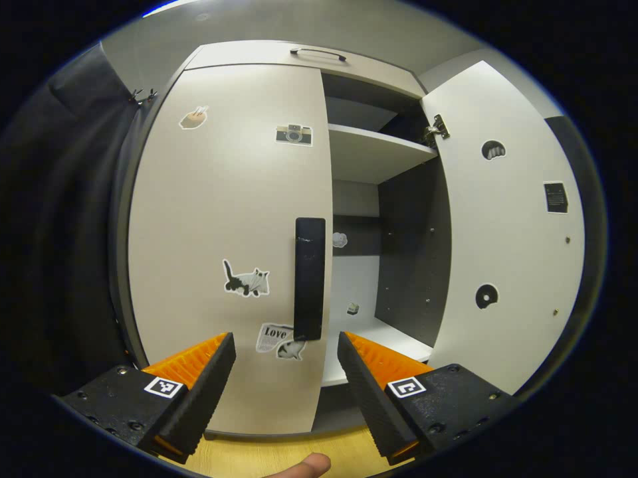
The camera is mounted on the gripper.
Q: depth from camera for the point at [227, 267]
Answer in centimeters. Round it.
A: Its depth is about 21 centimeters.
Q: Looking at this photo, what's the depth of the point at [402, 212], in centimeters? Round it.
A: Depth: 48 centimeters.
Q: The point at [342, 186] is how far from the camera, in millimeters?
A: About 554 millimeters.
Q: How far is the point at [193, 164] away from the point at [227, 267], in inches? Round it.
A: 6 inches
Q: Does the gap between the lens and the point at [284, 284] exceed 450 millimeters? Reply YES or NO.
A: NO
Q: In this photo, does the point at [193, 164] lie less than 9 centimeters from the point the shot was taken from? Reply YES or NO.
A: NO
